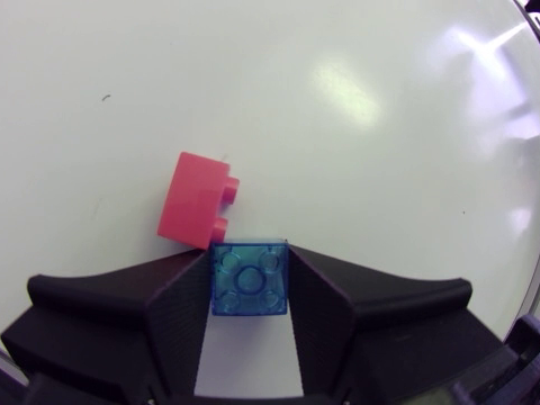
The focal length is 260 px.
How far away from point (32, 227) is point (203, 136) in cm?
11.5

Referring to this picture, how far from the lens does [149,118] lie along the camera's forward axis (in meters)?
0.11

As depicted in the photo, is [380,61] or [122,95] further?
[380,61]

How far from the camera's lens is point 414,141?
0.14m

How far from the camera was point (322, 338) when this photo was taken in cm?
6.1

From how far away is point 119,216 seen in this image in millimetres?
108

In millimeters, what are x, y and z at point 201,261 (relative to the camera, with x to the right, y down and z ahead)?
(-24, 21, 86)

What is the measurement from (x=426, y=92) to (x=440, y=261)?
0.11 metres

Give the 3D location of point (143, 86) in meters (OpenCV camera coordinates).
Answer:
(-0.067, -0.062, 0.114)

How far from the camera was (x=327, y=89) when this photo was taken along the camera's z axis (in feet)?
0.43

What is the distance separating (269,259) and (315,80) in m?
0.10

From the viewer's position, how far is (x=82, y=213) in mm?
105

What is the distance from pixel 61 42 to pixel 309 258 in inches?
8.01

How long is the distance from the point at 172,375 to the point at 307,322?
0.04 m

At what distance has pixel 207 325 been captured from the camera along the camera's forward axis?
0.11m

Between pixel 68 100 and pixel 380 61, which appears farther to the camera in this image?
pixel 380 61

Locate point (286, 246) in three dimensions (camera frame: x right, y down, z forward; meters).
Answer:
(0.007, 0.018, 0.100)

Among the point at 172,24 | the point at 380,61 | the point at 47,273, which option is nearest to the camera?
the point at 47,273

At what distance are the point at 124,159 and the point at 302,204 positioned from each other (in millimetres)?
91

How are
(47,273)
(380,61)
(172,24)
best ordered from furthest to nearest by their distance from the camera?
(380,61), (172,24), (47,273)

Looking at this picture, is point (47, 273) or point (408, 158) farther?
point (408, 158)

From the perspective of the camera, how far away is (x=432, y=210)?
0.448 feet

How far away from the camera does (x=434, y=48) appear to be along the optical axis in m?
0.15
